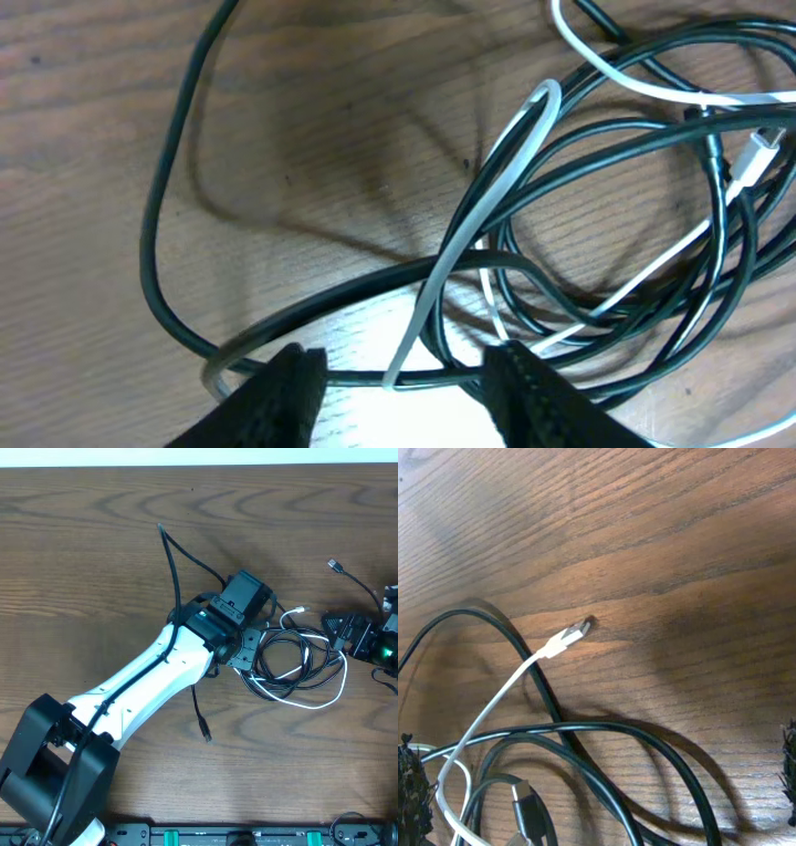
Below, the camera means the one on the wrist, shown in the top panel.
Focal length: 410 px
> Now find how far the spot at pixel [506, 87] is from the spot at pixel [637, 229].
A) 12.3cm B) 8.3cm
B
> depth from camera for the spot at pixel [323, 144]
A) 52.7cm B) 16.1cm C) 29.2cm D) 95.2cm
B
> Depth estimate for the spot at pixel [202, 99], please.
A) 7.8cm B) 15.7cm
B
